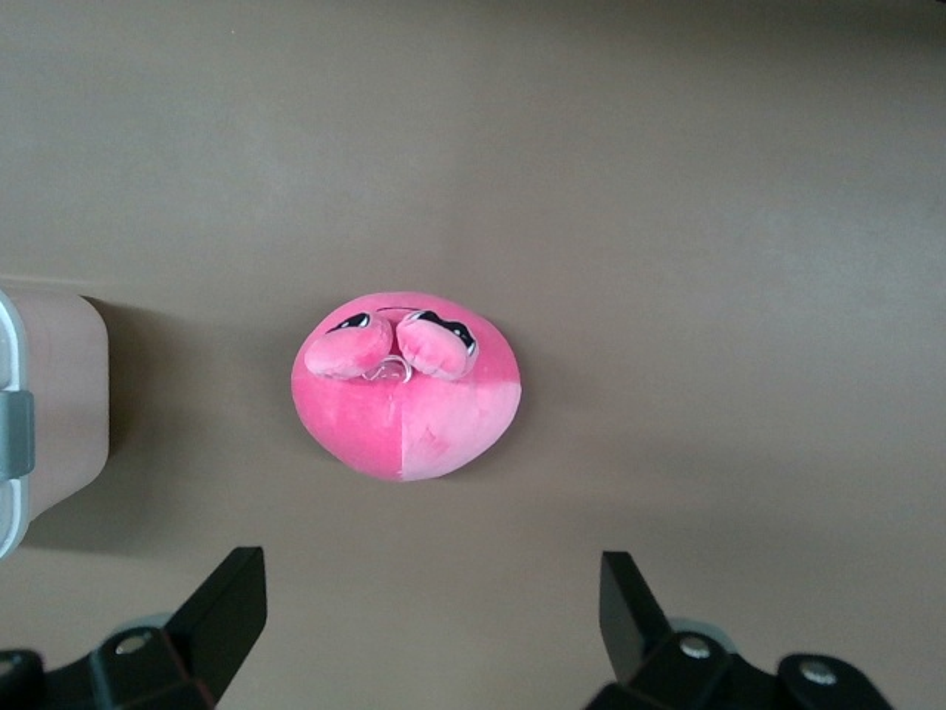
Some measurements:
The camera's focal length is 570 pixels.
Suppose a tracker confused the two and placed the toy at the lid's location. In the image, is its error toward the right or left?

left

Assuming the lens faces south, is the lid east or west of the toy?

east

